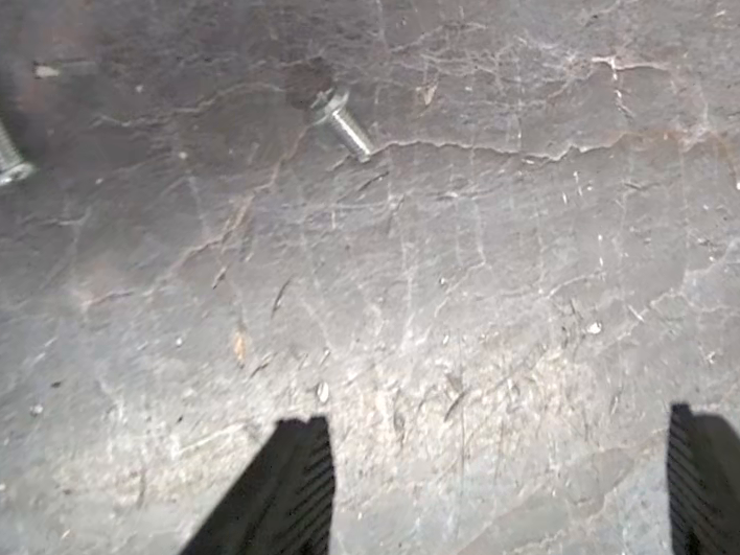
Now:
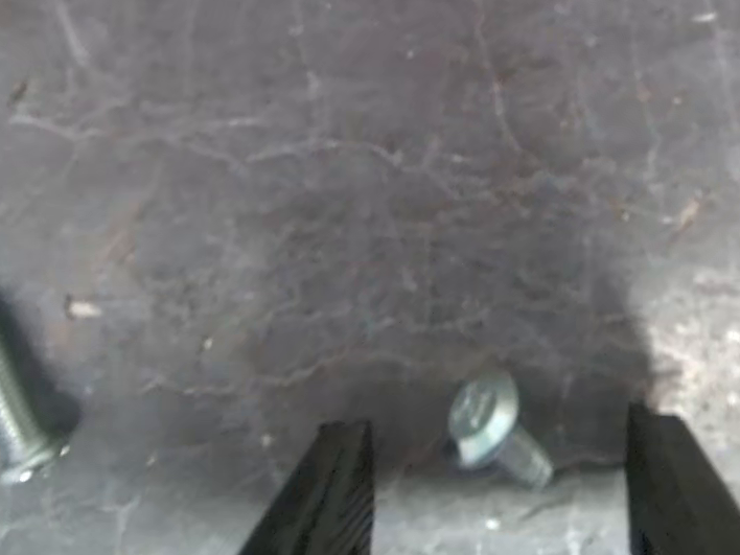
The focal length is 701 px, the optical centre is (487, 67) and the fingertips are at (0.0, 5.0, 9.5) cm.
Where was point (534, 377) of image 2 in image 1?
[356, 91]
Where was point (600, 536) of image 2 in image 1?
[408, 196]
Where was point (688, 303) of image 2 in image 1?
[440, 36]
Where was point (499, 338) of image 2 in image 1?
[332, 67]
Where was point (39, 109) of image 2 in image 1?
out of view
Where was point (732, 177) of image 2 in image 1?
out of view
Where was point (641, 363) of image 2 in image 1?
[418, 76]
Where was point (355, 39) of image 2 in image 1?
out of view
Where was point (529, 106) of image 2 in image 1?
out of view
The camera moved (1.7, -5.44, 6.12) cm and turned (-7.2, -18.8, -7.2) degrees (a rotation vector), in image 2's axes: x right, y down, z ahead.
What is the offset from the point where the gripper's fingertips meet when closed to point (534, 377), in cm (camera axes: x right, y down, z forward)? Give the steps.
Same point in image 1: (356, 91)
Lens distortion: small
Without the rotation = (356, 91) rotated by (7.2, 18.8, 7.2) degrees = (591, 0)
Shift in y = 0 − 377 = -377 px
Pixels from centre = 0 − 67 = -67 px
Depth = (focal length × move down − pixels from centre × move ahead) / shift = (701 × (-5.44) − (-67) × 6.12) / (-377) = (-3813.44 − (-410.04)) / (-377) = -3403.4 / (-377) = 9.0 cm
Right of the camera ≈ 0.6 cm
Down from the camera ≈ 3.7 cm
From the fingertips = (right, down, depth) − fingertips = (0.6, 3.7, 9.0) − (0.0, 5.0, 9.5) = (0.6, -1.3, -0.5) cm
Is that point where the fingertips would close? maybe
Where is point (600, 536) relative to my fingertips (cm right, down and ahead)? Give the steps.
Same point in image 1: (408, 196)
Lens distortion: small
Without the rotation = (408, 196) rotated by (7.2, 18.8, 7.2) degrees = (630, 111)
Shift in y = 111 − 536 = -425 px
Pixels from centre = 111 − 67 = 44 px
Depth = (focal length × move down − pixels from centre × move ahead) / shift = (701 × (-5.44) − 44 × 6.12) / (-425) = (-3813.44 − 269.28) / (-425) = -4082.72 / (-425) = 9.6 cm
Right of the camera ≈ 1.5 cm
Down from the camera ≈ 6.0 cm
From the fingertips = (right, down, depth) − fingertips = (1.5, 6.0, 9.6) − (0.0, 5.0, 9.5) = (1.5, 1.0, 0.1) cm
Is that point where the fingertips would close? yes
